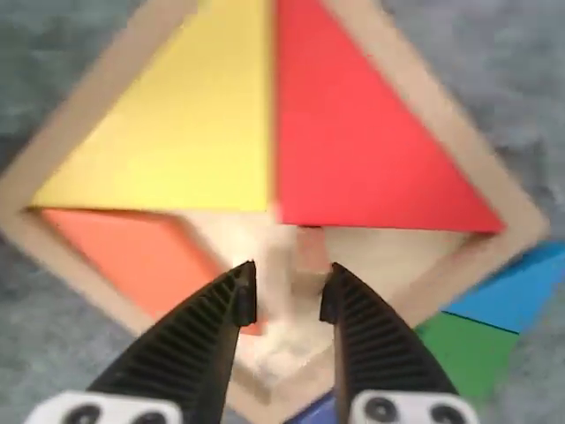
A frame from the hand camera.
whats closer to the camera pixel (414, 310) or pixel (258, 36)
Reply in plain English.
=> The closer one is pixel (258, 36).
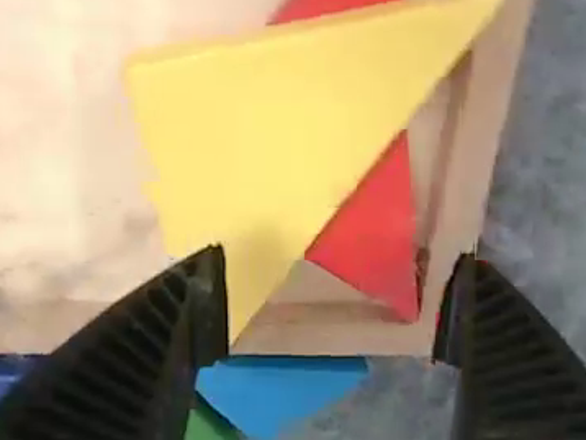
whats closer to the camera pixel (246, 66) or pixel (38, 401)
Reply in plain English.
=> The closer one is pixel (38, 401).
